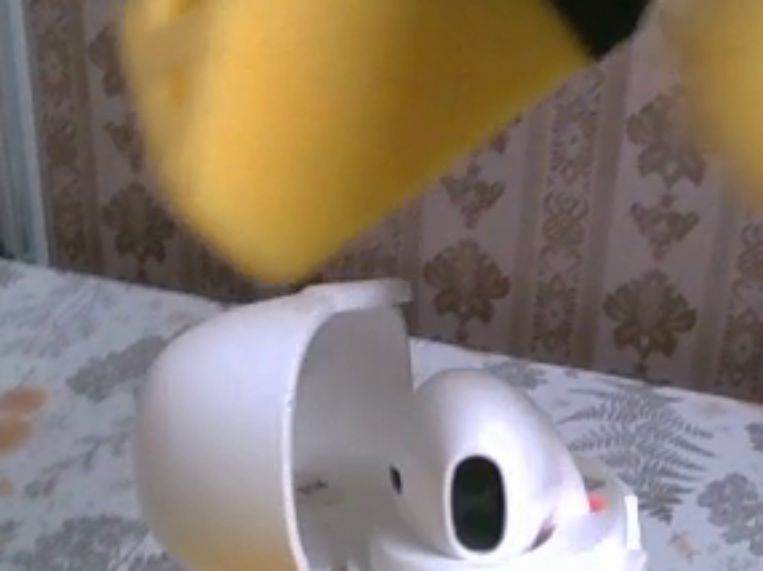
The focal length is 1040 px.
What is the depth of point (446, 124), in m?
0.12
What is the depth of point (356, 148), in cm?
10.7
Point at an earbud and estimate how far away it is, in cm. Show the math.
Pixel: (486, 476)
Endpoints: (425, 381), (527, 551)
Size in the image = sqrt((527 - 425)**2 + (551 - 381)**2) = 198 px
Physical size ~ 1.3 cm
Distance from the camera = focal length * physical size / size in the image = 1040 * 1.3 / 198 = 6.8 cm
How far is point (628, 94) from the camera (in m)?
0.71
